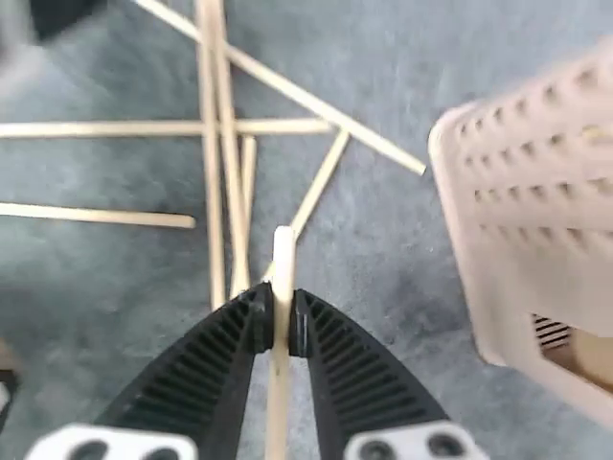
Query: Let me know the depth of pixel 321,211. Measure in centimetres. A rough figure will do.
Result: 23 cm
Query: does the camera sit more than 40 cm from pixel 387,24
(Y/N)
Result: N
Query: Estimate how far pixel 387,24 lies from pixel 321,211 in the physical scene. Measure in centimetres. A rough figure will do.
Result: 10 cm
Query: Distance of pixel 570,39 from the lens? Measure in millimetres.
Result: 241 mm
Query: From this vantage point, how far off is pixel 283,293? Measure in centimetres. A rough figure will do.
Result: 13 cm
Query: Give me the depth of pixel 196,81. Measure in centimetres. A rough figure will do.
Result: 22 cm
